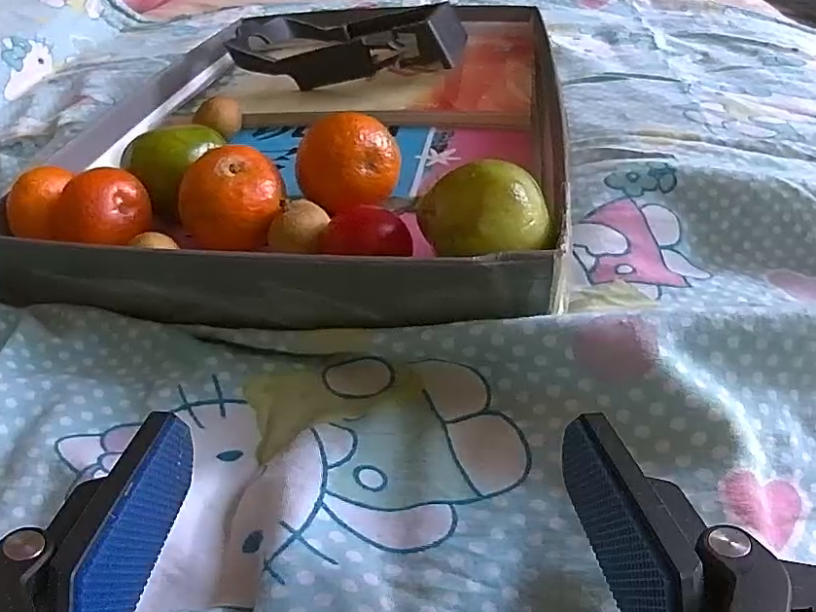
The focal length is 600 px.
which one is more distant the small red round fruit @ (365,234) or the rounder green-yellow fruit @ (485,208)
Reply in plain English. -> The small red round fruit is the farther one.
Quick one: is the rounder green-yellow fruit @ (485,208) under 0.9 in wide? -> No
